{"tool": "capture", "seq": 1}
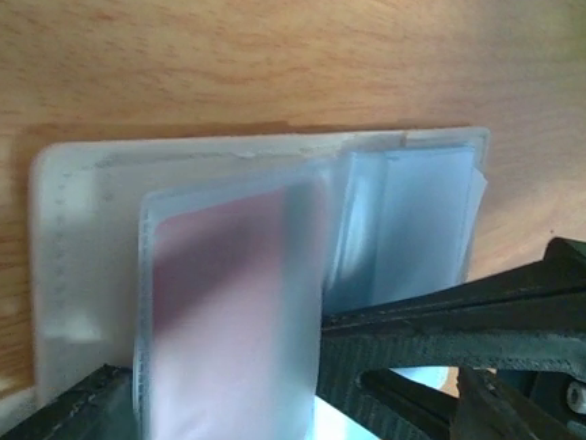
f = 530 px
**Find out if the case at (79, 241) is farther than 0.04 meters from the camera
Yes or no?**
yes

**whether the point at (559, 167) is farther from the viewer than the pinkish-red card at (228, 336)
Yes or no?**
yes

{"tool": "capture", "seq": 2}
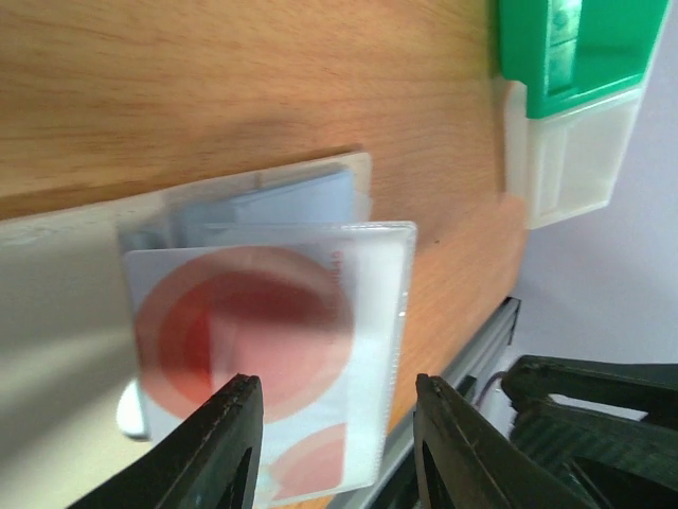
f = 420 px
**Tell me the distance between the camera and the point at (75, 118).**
0.078 meters

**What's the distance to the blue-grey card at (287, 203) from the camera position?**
0.123 meters

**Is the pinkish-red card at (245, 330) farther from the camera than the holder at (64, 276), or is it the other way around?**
the pinkish-red card

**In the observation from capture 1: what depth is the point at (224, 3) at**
0.098 meters

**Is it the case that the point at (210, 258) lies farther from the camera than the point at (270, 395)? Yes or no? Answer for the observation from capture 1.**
no

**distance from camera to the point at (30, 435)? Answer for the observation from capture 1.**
0.069 meters

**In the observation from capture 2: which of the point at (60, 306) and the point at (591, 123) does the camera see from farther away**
the point at (591, 123)

